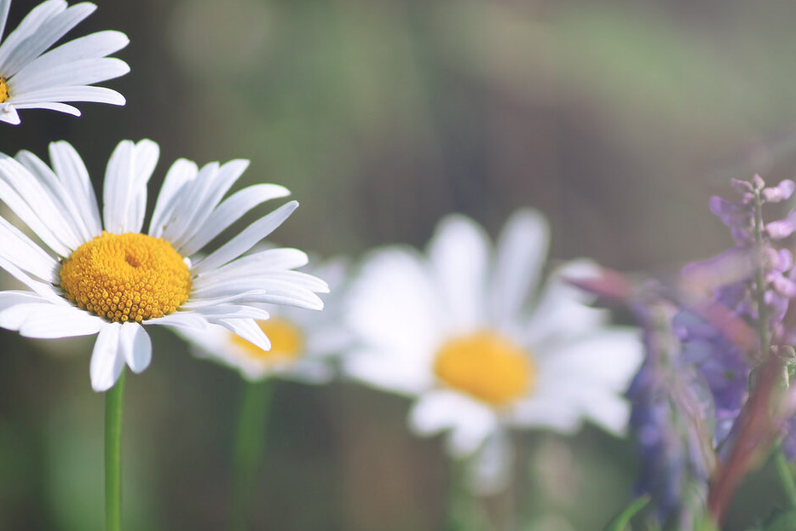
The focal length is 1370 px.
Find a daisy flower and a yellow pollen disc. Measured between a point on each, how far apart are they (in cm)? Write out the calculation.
Daisy flower: pixel (119, 253), depth ≈ 17.3 cm
Yellow pollen disc: pixel (126, 277), depth ≈ 16.9 cm
Offset in the image plane ≈ 0.3 cm
Depth offset = 17.3 - 16.9 = 0.4 cm
Distance = sqrt(offset in the image plane^2 + depth offset^2) = sqrt(0.3^2 + 0.4^2) = 0.5 cm
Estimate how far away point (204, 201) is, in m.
0.183
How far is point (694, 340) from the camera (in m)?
0.183
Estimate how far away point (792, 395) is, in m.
0.159
